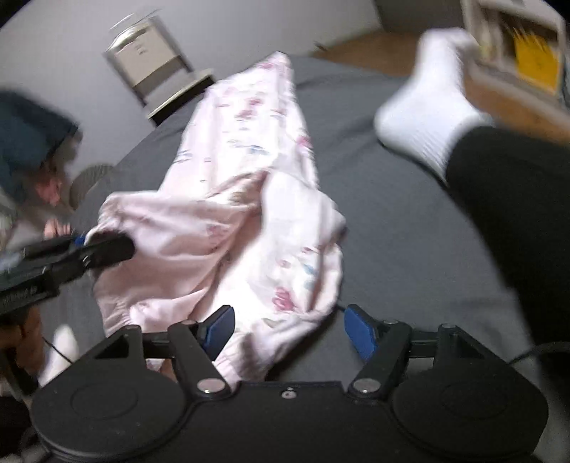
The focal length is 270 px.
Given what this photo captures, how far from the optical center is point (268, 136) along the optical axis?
0.307 m

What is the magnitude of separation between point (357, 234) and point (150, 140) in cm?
57.4

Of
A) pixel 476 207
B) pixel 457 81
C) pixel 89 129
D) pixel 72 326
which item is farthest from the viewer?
pixel 89 129

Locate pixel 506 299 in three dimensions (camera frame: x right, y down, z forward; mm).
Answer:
(144, 35, 128)

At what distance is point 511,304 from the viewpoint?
0.408 ft

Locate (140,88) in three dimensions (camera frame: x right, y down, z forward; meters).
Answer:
(-0.924, -0.977, 1.187)

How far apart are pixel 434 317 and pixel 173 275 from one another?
0.658 ft

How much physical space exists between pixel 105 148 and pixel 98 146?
5.1 cm

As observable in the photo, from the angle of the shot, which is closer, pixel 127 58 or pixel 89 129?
pixel 127 58

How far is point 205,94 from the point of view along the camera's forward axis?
0.527 m

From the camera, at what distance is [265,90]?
0.401 metres

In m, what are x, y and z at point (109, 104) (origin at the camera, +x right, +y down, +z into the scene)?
(-1.146, -0.905, 1.171)

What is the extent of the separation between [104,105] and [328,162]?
67.39 inches

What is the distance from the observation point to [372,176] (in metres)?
0.226

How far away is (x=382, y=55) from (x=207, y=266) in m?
1.886

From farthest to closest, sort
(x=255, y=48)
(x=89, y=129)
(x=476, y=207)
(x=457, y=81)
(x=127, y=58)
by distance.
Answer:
1. (x=255, y=48)
2. (x=89, y=129)
3. (x=127, y=58)
4. (x=457, y=81)
5. (x=476, y=207)

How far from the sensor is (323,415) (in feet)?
0.164

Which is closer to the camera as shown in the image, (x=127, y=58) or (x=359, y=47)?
(x=127, y=58)

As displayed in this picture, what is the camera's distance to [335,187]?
9.29 inches

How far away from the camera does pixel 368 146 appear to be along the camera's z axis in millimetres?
246

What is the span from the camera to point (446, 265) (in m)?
0.160

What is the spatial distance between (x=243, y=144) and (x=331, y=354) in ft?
0.887

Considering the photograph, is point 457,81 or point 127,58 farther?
point 127,58
